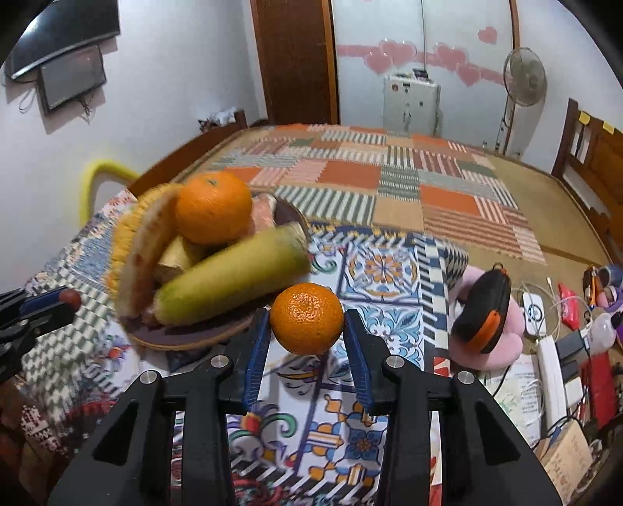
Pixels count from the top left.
**Poking the black-orange case located at (x=483, y=315) so it moves away from the image's vertical centre line: right or left side?**
left

**If the robot turns its camera a little to the left, does the plate located at (x=187, y=339) move toward the middle of the view?**
yes

